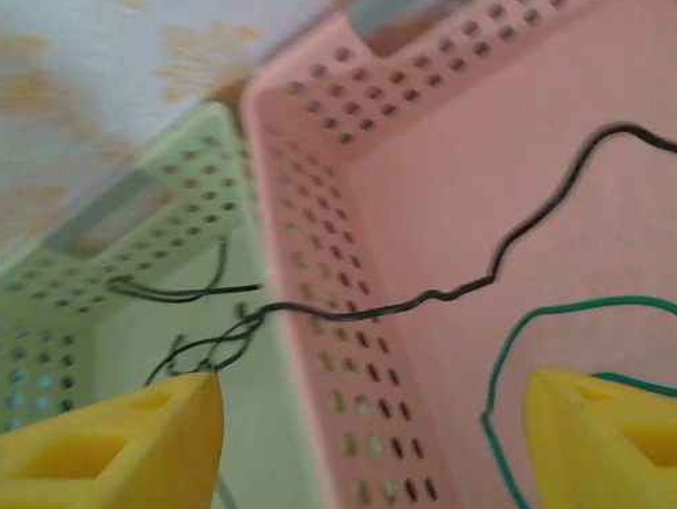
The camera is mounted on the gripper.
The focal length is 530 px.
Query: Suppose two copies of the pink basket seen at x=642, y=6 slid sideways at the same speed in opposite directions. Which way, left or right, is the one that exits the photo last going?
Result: left
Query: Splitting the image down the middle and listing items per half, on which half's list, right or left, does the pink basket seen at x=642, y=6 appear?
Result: right
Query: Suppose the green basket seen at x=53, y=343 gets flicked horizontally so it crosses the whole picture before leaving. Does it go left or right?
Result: right
